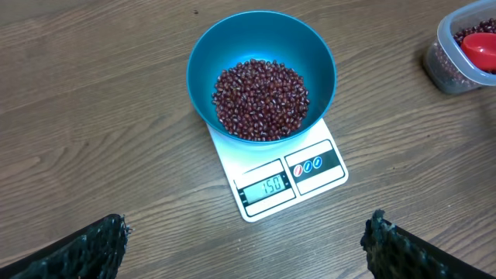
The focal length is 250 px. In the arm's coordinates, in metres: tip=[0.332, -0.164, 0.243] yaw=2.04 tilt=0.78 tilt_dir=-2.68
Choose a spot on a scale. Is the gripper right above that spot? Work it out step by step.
Scale: pixel (280, 173)
Spot straight below the gripper: (245, 225)
Offset right in the image ≈ 0.045 m
Offset up in the image ≈ 0.065 m
Image right, in the arm's axes = (cos(yaw), sin(yaw)) = (cos(2.04), sin(2.04)) = (-0.452, 0.892)
Image up, in the arm's axes = (-sin(yaw), cos(yaw)) = (-0.892, -0.452)
Move = offset right * image right + offset up * image up = 0.045 * (-0.452, 0.892) + 0.065 * (-0.892, -0.452) = (-0.078, 0.011) m
Goal = tip + move = (0.332, -0.164) + (-0.078, 0.011) = (0.254, -0.153) m
Distance to move = sqrt((-0.078)^2 + 0.011^2) = 0.079 m
Lined up (within 0.02 m)? 0.079 >= 0.02, so no
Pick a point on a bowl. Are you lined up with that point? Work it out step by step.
Bowl: pixel (264, 35)
Spot straight below the gripper: (245, 225)
Offset right in the image ≈ 0.021 m
Offset up in the image ≈ 0.237 m
Image right, in the arm's axes = (cos(yaw), sin(yaw)) = (cos(2.04), sin(2.04)) = (-0.452, 0.892)
Image up, in the arm's axes = (-sin(yaw), cos(yaw)) = (-0.892, -0.452)
Move = offset right * image right + offset up * image up = 0.021 * (-0.452, 0.892) + 0.237 * (-0.892, -0.452) = (-0.221, -0.088) m
Goal = tip + move = (0.332, -0.164) + (-0.221, -0.088) = (0.111, -0.252) m
Distance to move = sqrt((-0.221)^2 + (-0.088)^2) = 0.238 m
Lined up (within 0.02 m)? 0.238 >= 0.02, so no
